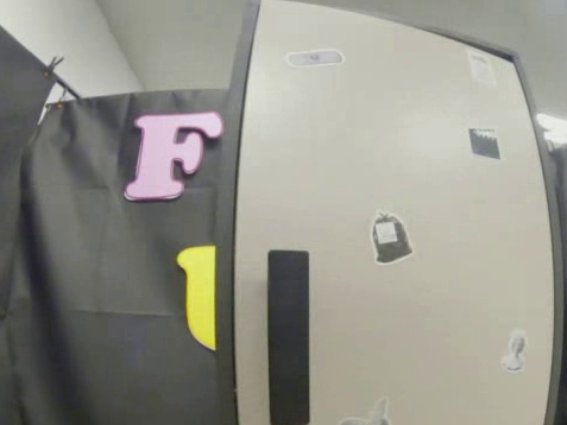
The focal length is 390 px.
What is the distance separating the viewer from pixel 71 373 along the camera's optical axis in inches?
36.23

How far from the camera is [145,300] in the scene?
36.44 inches

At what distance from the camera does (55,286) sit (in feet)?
3.264

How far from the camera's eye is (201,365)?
2.806ft

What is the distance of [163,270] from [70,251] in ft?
1.153

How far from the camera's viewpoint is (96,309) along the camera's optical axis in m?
0.952

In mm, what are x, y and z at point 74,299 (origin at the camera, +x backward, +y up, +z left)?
(-972, -261, 623)

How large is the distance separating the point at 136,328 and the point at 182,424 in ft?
1.034

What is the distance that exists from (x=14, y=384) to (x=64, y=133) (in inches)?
39.00

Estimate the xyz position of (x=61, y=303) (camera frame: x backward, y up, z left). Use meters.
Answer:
(-0.978, -0.276, 0.679)

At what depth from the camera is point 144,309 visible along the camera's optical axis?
3.019ft

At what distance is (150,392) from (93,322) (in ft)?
0.917

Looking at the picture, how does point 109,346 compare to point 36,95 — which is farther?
point 36,95

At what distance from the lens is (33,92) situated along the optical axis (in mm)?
1262

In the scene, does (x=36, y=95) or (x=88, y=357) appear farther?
(x=36, y=95)

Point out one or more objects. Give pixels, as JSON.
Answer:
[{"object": "tall grey cabinet", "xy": [389, 318]}, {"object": "black vertical handle", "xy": [288, 336]}]

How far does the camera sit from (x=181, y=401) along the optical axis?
835mm
